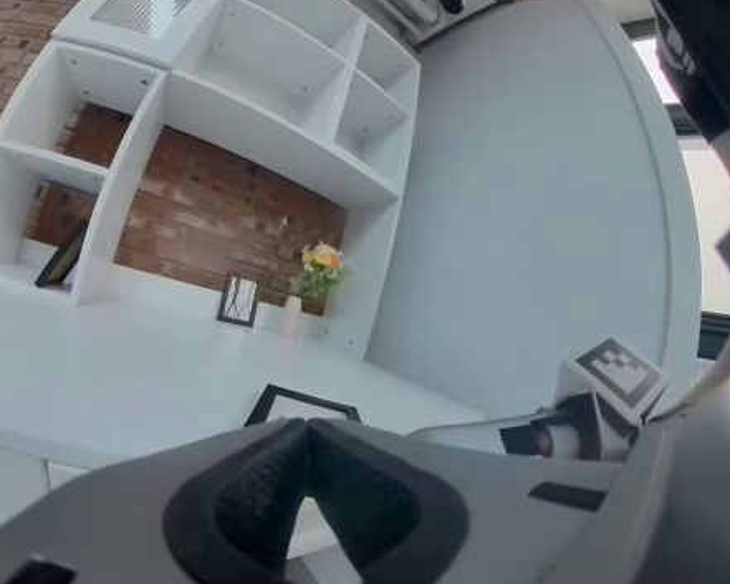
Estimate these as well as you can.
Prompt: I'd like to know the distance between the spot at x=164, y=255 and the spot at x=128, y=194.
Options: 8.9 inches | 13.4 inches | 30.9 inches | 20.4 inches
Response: 8.9 inches

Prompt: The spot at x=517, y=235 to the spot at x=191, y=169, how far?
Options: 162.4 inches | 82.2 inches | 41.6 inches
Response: 41.6 inches

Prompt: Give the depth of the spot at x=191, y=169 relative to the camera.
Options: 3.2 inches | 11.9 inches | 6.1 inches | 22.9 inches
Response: 22.9 inches

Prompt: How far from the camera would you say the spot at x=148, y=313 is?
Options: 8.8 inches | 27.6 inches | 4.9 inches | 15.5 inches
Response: 15.5 inches

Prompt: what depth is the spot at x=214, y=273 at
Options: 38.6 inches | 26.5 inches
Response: 26.5 inches

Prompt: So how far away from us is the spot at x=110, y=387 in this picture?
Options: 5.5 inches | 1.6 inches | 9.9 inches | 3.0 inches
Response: 5.5 inches

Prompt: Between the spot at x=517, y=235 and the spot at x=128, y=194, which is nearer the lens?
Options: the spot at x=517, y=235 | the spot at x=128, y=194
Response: the spot at x=128, y=194

